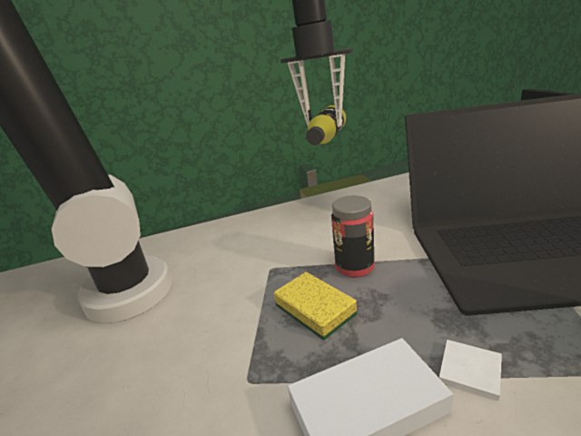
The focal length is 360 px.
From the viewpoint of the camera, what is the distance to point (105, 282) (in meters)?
0.553

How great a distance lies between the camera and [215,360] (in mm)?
464

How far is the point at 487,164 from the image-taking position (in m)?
0.643

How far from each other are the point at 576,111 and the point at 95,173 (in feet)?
2.568

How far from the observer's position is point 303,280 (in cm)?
54.5

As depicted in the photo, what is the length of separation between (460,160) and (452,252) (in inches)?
6.92

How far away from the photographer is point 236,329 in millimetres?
509

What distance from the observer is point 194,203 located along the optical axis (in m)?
2.733

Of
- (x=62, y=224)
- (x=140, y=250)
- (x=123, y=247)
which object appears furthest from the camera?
(x=140, y=250)

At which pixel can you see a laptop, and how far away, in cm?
[500,202], 65.1 cm

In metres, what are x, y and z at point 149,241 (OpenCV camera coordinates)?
(-0.305, 0.050, 0.781)

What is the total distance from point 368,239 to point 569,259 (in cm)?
29.6

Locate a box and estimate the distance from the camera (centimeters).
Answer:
(371, 395), 35.9 centimeters

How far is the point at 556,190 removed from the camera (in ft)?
2.108

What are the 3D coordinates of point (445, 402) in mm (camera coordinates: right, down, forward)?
(151, 180, 352)

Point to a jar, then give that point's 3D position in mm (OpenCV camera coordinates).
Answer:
(353, 235), at (94, 26, 536)

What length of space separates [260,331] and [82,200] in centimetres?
29.5

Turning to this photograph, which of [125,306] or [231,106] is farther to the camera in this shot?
[231,106]

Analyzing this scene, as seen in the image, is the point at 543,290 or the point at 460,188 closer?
the point at 543,290

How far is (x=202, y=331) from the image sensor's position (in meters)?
0.514

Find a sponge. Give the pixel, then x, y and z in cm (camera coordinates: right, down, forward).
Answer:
[316, 304], at (3.5, 11.8, 49.3)
